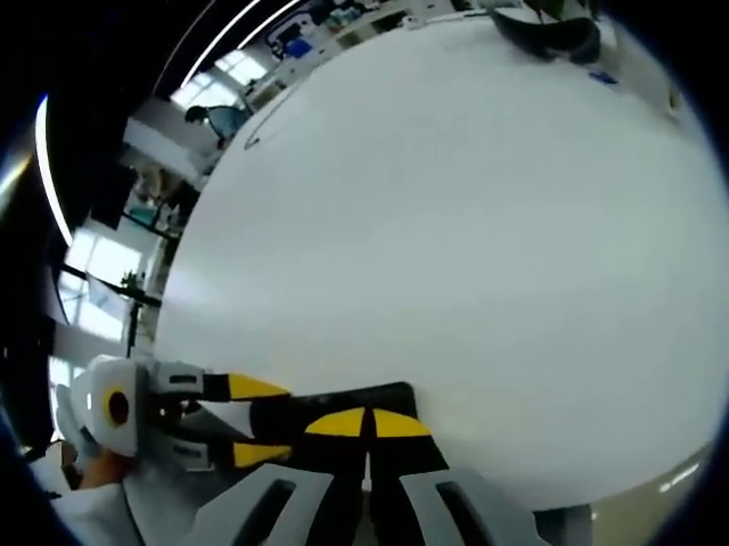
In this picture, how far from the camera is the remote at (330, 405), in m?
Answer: 0.139 m
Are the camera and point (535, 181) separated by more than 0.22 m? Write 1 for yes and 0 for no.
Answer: 0
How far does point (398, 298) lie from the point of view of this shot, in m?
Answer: 0.158 m
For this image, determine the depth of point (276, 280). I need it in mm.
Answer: 238 mm
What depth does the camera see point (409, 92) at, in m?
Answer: 0.234 m
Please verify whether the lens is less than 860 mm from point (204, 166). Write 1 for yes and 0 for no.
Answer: 0
